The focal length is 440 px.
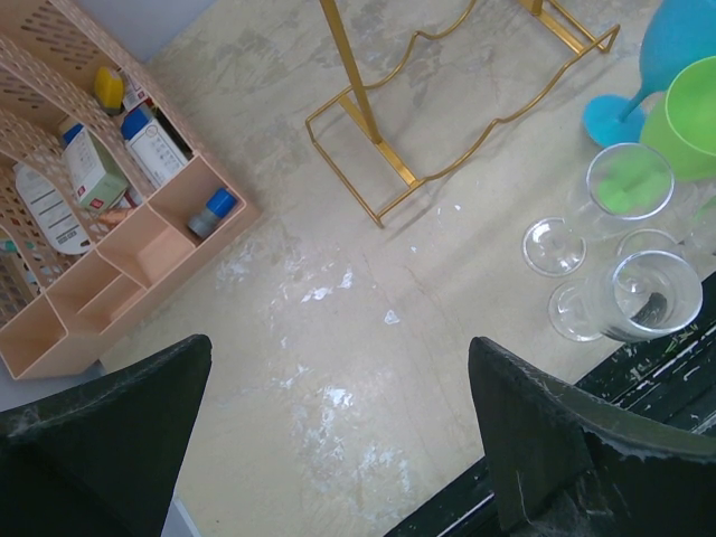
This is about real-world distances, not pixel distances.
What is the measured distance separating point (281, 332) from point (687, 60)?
0.479 meters

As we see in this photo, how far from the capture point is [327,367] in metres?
0.514

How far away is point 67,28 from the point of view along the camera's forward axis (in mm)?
541

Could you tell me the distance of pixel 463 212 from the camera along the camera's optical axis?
1.686 feet

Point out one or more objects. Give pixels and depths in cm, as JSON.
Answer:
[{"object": "table", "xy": [339, 347], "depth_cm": 51.5}]

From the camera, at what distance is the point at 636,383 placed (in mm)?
453

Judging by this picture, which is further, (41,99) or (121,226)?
(41,99)

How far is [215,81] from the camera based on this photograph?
1.994 ft

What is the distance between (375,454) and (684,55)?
48.0 centimetres

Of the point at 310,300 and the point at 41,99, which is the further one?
the point at 41,99

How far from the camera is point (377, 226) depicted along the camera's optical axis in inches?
20.88

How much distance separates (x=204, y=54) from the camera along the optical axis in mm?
619

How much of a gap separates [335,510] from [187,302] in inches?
12.22

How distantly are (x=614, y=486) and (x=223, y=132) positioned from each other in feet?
2.023

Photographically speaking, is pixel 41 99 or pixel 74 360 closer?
pixel 74 360

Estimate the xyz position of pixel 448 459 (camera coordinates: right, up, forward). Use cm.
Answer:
(9.2, -20.5, 47.4)

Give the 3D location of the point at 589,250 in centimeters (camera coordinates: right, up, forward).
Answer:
(25.1, 2.5, 48.1)

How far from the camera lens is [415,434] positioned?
485mm
